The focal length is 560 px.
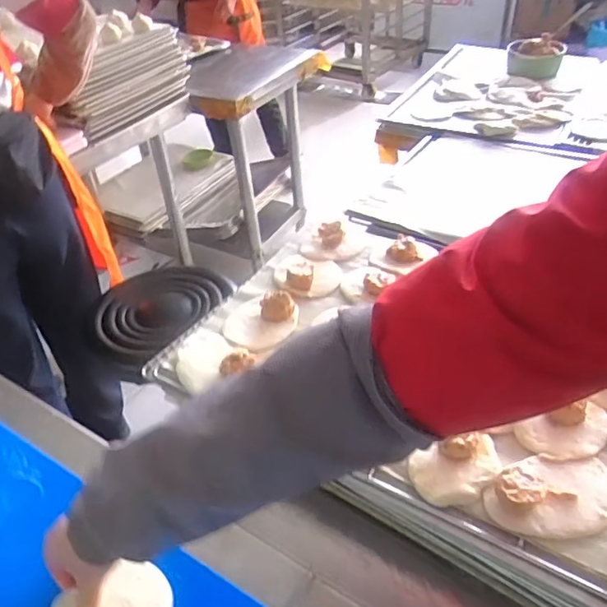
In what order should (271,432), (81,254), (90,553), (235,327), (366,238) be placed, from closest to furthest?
1. (271,432)
2. (90,553)
3. (235,327)
4. (366,238)
5. (81,254)

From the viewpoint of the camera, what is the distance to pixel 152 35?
1504 millimetres

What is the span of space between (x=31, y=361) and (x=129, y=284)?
0.271 m

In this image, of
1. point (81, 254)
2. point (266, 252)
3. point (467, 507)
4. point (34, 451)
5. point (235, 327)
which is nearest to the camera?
point (467, 507)

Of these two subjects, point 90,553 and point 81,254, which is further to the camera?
point 81,254

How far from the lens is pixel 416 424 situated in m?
0.361

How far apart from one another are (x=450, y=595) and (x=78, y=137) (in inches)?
53.61

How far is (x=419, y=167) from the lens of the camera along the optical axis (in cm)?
114.7

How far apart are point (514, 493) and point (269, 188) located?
194.5 cm

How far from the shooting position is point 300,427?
0.370m

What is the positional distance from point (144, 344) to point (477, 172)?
74.6 cm

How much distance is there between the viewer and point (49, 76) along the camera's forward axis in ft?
4.048

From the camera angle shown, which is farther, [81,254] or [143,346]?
[81,254]

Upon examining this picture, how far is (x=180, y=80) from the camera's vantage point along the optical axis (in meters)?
1.669

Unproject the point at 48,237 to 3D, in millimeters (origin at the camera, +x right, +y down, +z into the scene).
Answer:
(-515, -134, 1125)

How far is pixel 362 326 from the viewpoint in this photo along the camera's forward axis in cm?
37.2

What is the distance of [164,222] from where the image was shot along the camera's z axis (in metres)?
2.175

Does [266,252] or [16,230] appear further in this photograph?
[266,252]

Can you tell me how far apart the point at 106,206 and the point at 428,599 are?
207.6 cm

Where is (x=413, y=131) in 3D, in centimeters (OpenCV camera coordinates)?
(25.5, -40.1, 129.4)

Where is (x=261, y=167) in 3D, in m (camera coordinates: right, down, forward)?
(-0.179, -0.576, 2.352)

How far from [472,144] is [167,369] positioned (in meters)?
0.847

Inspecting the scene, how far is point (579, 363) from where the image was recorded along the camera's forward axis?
0.946 ft
